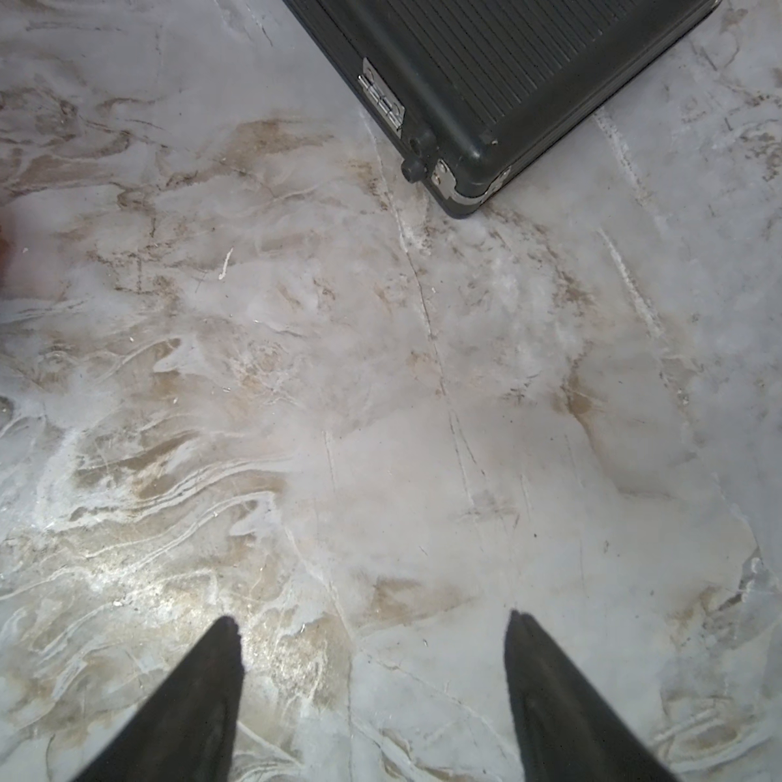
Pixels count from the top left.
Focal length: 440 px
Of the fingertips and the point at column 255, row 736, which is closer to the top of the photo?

the fingertips

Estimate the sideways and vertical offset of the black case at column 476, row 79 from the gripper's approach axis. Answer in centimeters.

right by 4.3 centimeters, then up by 11.6 centimeters

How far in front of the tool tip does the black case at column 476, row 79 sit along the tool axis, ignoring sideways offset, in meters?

0.175 meters

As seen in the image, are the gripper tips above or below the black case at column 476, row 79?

below

